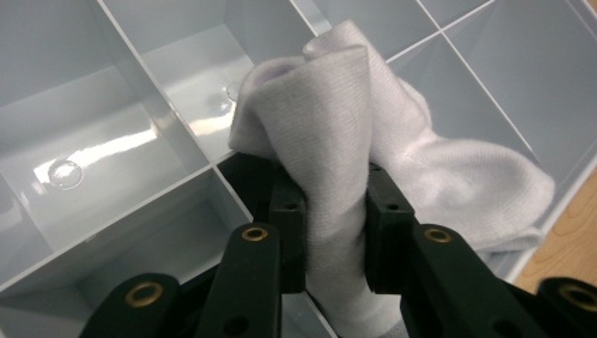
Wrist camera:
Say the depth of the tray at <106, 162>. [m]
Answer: 0.215 m
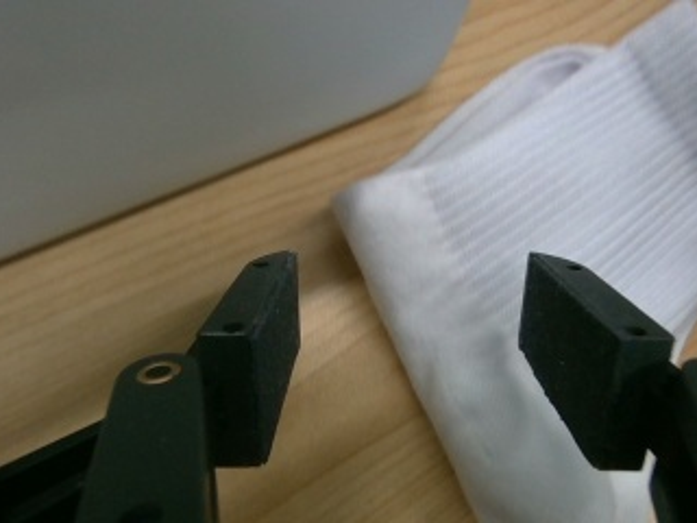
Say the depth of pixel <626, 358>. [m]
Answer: 0.069 m
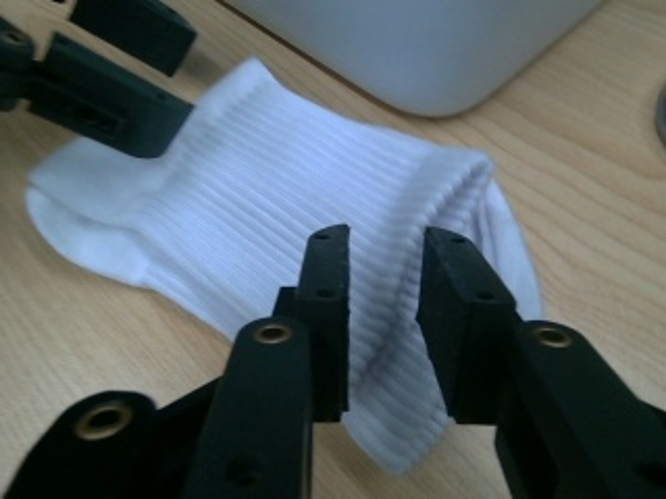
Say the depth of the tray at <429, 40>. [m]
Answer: 0.153 m
